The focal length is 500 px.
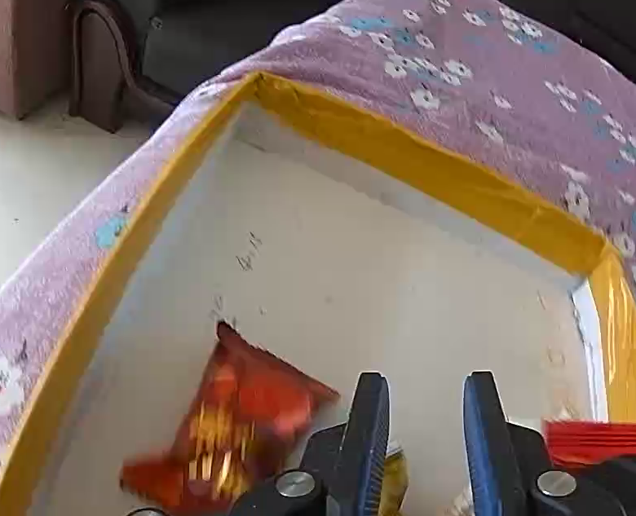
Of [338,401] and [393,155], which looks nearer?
[338,401]

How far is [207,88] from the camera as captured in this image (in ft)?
0.920

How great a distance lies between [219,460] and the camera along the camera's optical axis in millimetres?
135

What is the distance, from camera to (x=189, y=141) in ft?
0.614

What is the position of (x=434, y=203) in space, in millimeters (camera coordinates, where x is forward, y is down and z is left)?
(256, -29, -60)

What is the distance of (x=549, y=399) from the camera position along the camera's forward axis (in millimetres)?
217

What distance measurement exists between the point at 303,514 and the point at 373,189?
197mm

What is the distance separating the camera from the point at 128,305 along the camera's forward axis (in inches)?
6.74

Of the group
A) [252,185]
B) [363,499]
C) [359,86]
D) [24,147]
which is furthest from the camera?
[24,147]

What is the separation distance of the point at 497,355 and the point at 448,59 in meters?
0.294

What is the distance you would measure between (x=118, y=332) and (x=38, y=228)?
1.063 m

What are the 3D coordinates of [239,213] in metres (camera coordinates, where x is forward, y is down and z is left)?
(0.224, -0.020, 0.036)

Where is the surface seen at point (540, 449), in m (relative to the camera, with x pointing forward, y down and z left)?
(0.087, 0.038, -0.042)

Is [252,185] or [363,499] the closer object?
[363,499]

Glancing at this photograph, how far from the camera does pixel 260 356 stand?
0.556ft

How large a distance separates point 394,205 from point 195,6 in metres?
1.031

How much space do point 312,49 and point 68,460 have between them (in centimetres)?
29.3

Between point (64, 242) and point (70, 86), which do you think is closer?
point (64, 242)

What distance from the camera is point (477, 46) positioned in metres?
0.457

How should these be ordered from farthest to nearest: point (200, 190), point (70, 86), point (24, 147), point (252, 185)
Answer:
point (70, 86) → point (24, 147) → point (252, 185) → point (200, 190)

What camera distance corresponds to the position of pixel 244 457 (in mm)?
138

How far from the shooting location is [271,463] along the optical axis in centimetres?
14.1
